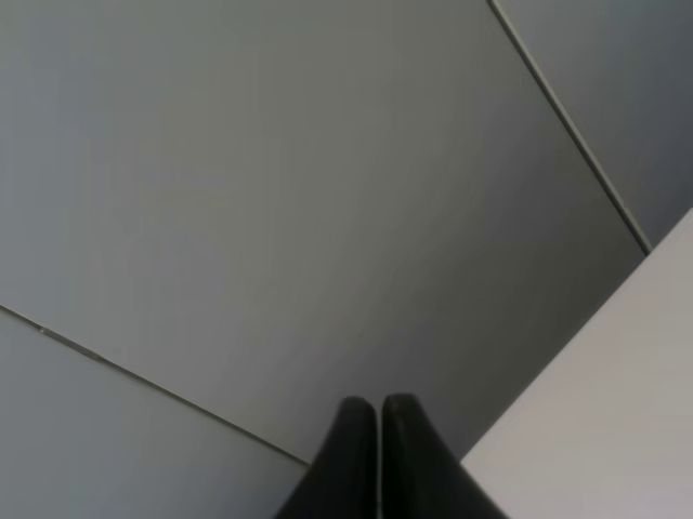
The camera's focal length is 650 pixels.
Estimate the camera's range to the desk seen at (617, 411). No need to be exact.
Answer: 46 centimetres.
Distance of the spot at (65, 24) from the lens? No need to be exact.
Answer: 37 centimetres.
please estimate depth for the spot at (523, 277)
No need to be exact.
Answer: 62 centimetres.
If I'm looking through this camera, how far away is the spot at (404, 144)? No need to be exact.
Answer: 50 centimetres.
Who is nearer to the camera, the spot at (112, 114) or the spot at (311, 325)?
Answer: The spot at (112, 114).
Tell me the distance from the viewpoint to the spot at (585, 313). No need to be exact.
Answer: 68 centimetres.
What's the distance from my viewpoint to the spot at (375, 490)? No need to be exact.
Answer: 10 centimetres.
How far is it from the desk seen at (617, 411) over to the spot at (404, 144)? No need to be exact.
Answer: 24 centimetres.
